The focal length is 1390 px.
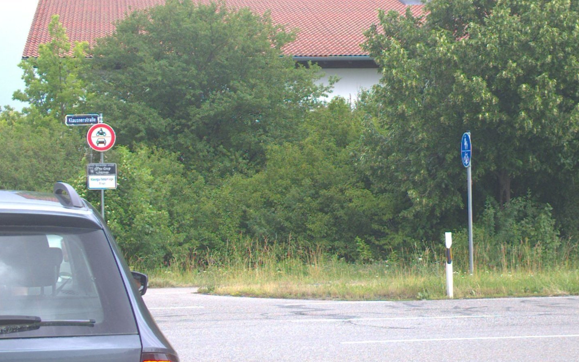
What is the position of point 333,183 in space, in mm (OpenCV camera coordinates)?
(1038, 65, 32931)

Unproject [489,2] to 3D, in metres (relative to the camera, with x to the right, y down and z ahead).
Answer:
(4.43, -3.93, 30.75)

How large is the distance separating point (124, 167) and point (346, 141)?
7.96 m

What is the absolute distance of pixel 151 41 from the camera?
3711 cm

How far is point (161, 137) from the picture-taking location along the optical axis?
36568 mm

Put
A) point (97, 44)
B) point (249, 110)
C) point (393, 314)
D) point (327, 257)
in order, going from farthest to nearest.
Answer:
point (97, 44) > point (249, 110) > point (327, 257) > point (393, 314)

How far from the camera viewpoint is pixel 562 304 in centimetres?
1945

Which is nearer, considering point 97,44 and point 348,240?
point 348,240

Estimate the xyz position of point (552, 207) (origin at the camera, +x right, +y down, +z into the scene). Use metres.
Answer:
(5.94, 0.60, 31.22)

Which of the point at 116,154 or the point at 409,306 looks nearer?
the point at 409,306

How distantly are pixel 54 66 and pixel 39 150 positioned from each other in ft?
19.9

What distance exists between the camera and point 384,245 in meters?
32.1

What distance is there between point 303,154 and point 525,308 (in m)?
15.2

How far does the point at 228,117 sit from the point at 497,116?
9688 mm

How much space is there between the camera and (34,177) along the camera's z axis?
112ft

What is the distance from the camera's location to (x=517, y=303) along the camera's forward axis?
1988 centimetres

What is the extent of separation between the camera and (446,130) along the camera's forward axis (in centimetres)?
2994

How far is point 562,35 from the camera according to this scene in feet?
93.0

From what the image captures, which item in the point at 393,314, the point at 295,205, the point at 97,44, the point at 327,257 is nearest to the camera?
the point at 393,314

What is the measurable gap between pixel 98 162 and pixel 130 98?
291 inches

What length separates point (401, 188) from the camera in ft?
106

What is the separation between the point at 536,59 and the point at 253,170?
29.4ft

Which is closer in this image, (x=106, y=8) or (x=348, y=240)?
(x=348, y=240)
